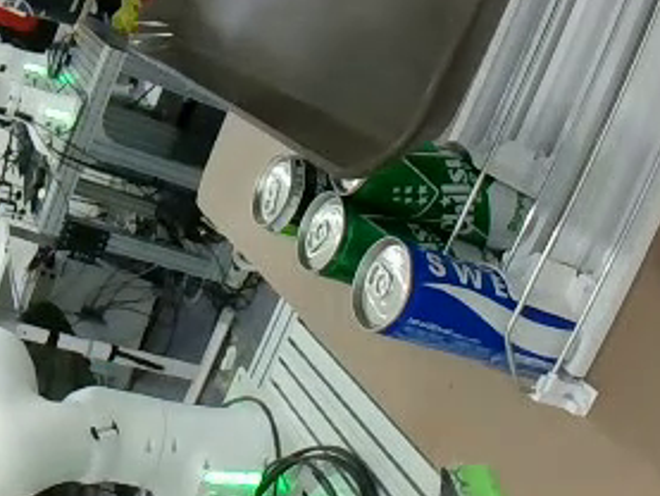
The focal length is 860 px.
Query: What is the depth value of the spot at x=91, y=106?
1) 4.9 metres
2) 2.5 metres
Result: 2
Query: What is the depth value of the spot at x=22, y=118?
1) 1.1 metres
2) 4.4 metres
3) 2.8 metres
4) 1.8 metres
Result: 3
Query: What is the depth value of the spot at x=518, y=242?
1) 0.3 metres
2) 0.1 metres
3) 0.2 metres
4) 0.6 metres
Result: 4
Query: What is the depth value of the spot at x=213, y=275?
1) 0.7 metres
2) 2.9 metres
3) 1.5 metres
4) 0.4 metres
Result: 2
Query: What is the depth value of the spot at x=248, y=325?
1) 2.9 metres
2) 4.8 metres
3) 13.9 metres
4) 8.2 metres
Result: 1
